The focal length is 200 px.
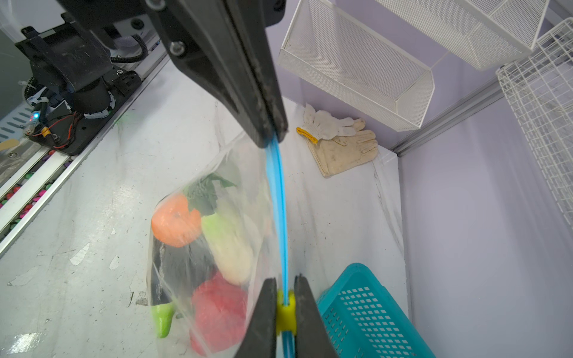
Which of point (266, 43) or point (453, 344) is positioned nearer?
point (266, 43)

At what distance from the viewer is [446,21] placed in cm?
28.8

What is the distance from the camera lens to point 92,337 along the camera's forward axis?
270 millimetres

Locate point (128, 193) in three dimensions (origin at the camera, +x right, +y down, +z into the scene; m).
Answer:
(-0.269, 0.033, 0.350)

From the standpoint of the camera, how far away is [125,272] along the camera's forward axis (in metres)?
0.308

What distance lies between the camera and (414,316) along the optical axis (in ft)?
1.516

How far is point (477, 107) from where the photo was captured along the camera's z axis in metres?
0.497

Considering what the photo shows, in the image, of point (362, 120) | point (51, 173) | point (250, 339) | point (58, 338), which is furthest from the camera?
point (362, 120)

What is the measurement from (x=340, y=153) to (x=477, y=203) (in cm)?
31.0

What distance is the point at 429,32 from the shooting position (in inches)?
12.44

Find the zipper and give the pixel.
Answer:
(279,201)

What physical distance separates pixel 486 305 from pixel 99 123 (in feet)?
2.515

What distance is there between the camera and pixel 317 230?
45.2 cm

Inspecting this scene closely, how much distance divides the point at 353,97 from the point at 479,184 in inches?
13.22

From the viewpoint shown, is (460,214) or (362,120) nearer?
(460,214)

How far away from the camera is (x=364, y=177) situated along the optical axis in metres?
0.568

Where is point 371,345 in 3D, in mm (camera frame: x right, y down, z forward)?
(167, 306, 379)

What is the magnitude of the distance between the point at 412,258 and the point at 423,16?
494 millimetres
